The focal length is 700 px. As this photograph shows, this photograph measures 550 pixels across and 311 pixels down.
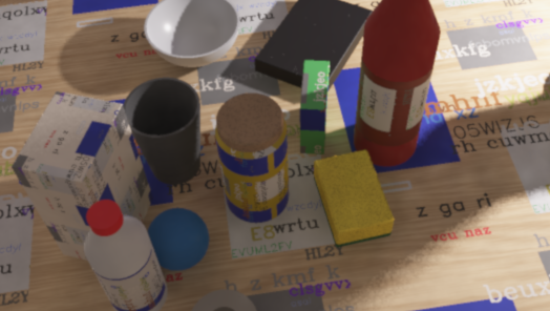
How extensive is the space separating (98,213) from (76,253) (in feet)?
0.571

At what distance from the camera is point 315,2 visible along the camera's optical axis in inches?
37.96

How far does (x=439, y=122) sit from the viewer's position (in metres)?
0.866

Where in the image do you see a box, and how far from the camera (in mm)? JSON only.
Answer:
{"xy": [314, 106], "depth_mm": 776}

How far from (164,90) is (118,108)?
0.123 meters

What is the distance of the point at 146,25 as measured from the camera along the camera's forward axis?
0.915 m

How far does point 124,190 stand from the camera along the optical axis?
72.4 centimetres

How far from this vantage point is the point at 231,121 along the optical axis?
0.686m

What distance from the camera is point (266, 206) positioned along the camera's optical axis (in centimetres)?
75.9

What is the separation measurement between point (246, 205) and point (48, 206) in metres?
0.204

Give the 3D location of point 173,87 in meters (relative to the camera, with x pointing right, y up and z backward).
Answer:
(-0.114, 0.076, -0.784)

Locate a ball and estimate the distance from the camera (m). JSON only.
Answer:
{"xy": [178, 239], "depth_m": 0.712}

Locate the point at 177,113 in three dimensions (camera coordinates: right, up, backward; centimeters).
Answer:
(-11.3, 4.8, -81.4)

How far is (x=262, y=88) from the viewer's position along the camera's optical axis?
90.8 cm

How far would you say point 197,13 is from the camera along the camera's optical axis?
967 mm

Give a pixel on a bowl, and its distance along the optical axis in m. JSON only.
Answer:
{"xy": [192, 27], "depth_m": 0.970}

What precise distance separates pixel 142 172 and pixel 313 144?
204mm

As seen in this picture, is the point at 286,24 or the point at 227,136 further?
the point at 286,24
